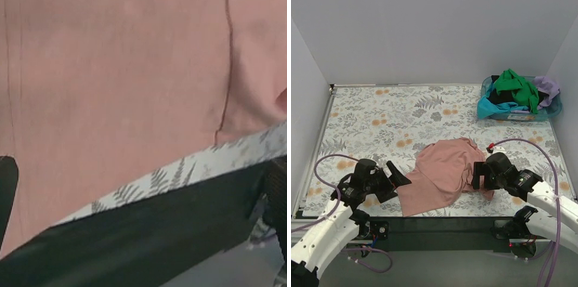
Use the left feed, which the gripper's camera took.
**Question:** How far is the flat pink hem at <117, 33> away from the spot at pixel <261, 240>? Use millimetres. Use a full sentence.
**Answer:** The actual distance between the flat pink hem at <117, 33> and the spot at pixel <261, 240> is close to 481 mm.

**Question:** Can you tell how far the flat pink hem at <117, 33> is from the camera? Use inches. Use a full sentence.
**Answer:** Seen from the camera, the flat pink hem at <117, 33> lies at a depth of 8 in.

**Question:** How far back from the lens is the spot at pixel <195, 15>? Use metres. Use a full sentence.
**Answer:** Measured from the camera, the spot at pixel <195, 15> is 0.22 m away.

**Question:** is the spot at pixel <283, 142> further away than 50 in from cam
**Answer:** No

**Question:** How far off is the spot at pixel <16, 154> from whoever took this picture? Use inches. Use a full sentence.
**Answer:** The z-distance from the camera to the spot at pixel <16, 154> is 8 in.

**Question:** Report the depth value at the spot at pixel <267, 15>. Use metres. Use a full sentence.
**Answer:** The camera sees the spot at pixel <267, 15> at a depth of 0.25 m.

